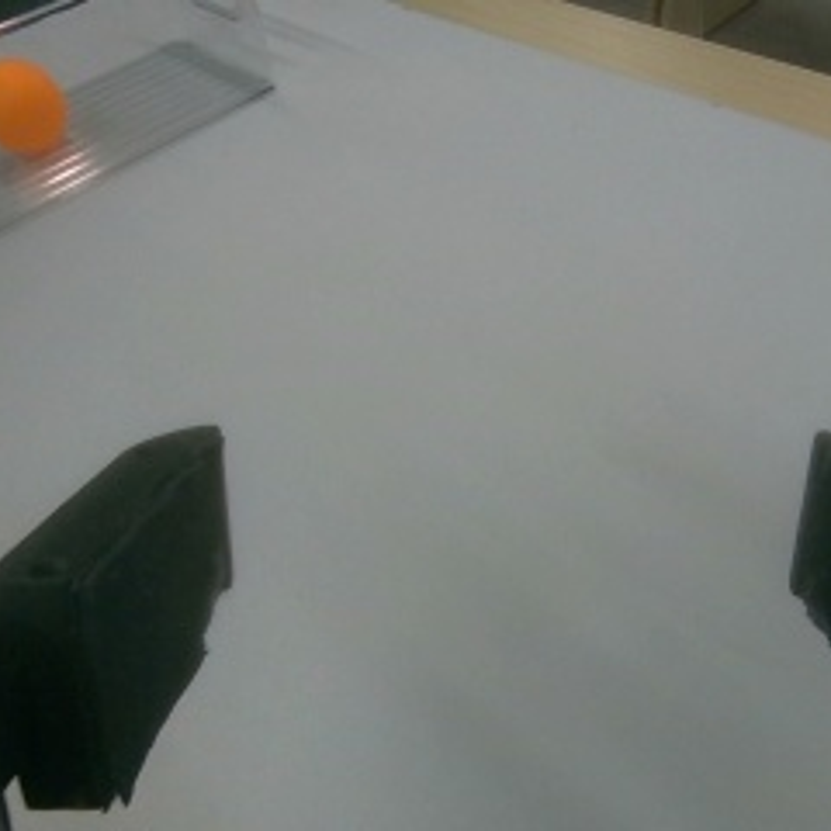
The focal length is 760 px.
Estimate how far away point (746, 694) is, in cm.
17.8
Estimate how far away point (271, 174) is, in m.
0.337
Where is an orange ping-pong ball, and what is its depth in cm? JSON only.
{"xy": [19, 98], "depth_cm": 33.4}
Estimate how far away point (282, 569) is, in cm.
21.0
